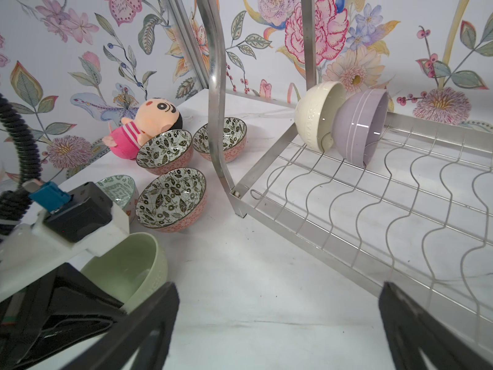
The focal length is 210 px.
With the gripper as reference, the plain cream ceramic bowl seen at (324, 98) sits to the right.
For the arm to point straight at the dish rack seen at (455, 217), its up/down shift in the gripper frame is 10 cm down.
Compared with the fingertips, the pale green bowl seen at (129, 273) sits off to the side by 22 cm to the left.
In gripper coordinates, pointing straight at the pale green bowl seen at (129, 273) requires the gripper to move down.
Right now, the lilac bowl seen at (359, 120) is 25 cm from the gripper tips.
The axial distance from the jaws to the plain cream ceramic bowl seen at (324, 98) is 27 cm.
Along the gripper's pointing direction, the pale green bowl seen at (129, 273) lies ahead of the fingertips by 15 cm.
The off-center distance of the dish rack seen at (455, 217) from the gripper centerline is 26 cm to the right.
